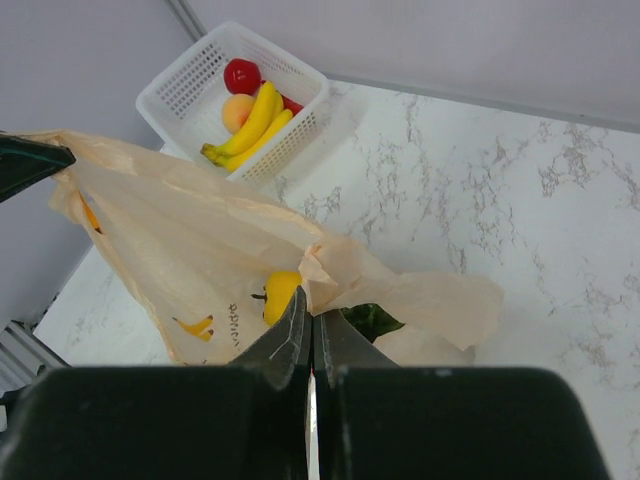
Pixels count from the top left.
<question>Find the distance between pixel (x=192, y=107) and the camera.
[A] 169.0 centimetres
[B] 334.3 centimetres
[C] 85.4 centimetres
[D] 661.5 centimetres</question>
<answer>[C] 85.4 centimetres</answer>
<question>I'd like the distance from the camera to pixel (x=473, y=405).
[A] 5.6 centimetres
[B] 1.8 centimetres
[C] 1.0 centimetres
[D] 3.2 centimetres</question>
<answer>[D] 3.2 centimetres</answer>
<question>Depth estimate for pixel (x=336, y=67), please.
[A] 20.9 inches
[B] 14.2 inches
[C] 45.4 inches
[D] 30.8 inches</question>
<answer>[D] 30.8 inches</answer>
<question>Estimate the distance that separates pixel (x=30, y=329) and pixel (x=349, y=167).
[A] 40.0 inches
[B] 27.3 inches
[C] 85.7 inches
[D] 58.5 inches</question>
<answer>[B] 27.3 inches</answer>
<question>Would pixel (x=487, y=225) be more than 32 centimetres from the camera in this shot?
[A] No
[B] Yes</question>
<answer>[B] Yes</answer>
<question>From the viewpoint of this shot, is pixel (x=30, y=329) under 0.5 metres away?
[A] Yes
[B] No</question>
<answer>[B] No</answer>
